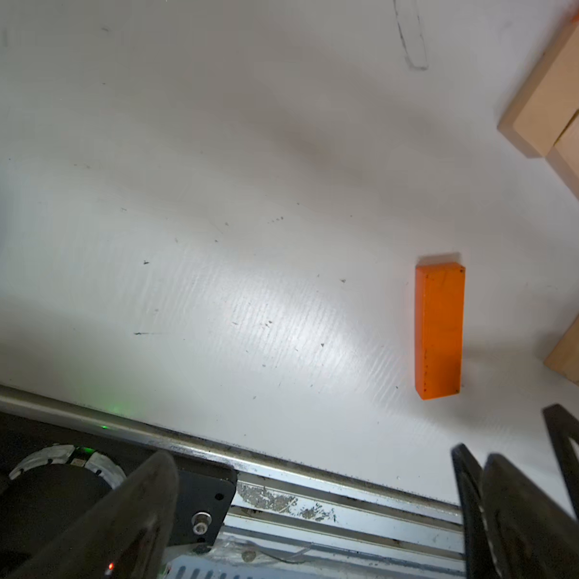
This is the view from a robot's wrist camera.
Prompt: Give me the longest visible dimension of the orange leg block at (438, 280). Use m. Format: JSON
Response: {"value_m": 0.088}

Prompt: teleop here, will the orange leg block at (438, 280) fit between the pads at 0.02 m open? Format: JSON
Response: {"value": false}

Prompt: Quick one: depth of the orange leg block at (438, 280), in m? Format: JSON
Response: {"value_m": 0.202}

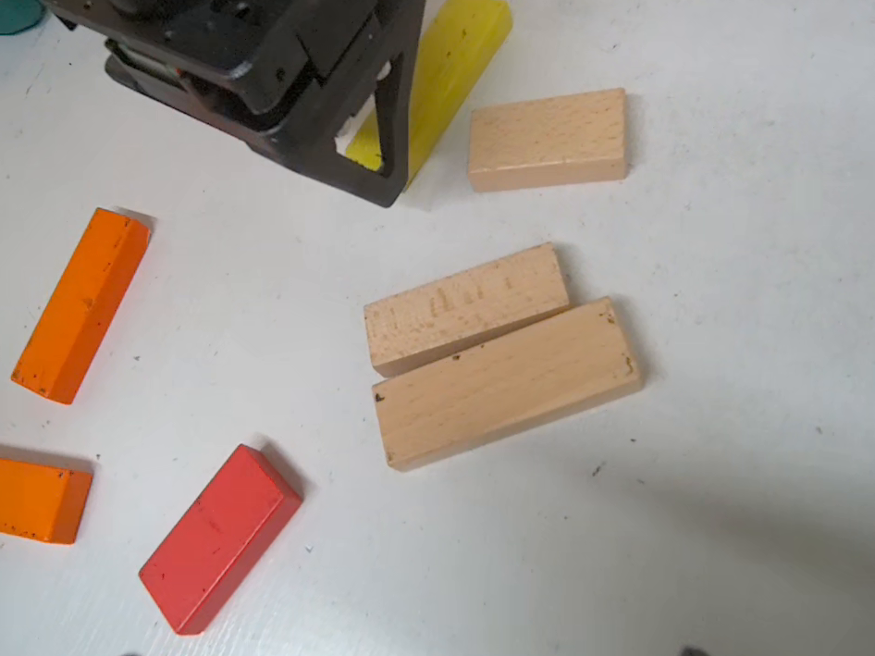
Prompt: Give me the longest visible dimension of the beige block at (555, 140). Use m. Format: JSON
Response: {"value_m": 0.058}

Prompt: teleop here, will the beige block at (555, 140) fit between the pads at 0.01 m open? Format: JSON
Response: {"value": false}

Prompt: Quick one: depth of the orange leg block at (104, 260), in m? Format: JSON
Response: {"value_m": 0.311}

